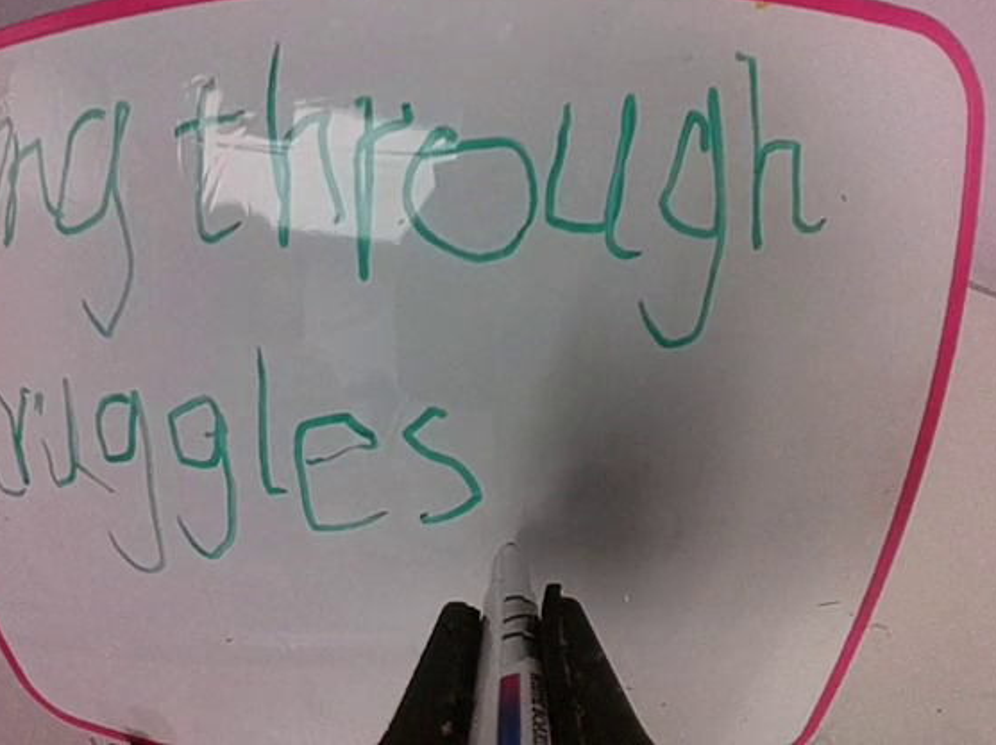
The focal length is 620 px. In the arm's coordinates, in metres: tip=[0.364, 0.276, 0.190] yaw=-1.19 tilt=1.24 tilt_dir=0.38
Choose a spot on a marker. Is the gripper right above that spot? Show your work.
Marker: pixel (510, 717)
Spot straight below the gripper: (521, 625)
Offset right in the image ≈ -0.002 m
Offset up in the image ≈ -0.019 m
Image right, in the arm's axes = (cos(yaw), sin(yaw)) = (cos(-1.19), sin(-1.19)) = (0.372, -0.928)
Image up, in the arm's axes = (-sin(yaw), cos(yaw)) = (0.928, 0.372)
Move = offset right × image right + offset up × image up = -0.002 × (0.372, -0.928) + (-0.019) × (0.928, 0.372) = (-0.018, -0.005) m
Target = tip + move = (0.364, 0.276) + (-0.018, -0.005) = (0.346, 0.271) m
Length of the move = √((-0.018)² + (-0.005)²) = 0.019 m
Lined up (within 0.02 m)? 0.019 < 0.02, so yes
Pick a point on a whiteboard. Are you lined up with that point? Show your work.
Whiteboard: pixel (367, 272)
Spot straight below the gripper: (521, 625)
Offset right in the image ≈ -0.035 m
Offset up in the image ≈ 0.077 m
Image right, in the arm's axes = (cos(yaw), sin(yaw)) = (cos(-1.19), sin(-1.19)) = (0.372, -0.928)
Image up, in the arm's axes = (-sin(yaw), cos(yaw)) = (0.928, 0.372)
Move = offset right × image right + offset up × image up = -0.035 × (0.372, -0.928) + 0.077 × (0.928, 0.372) = (0.058, 0.061) m
Target = tip + move = (0.364, 0.276) + (0.058, 0.061) = (0.422, 0.337) m
Length of the move = √(0.058² + 0.061²) = 0.084 m
Lined up (within 0.02 m)? 0.084 ≥ 0.02, so no
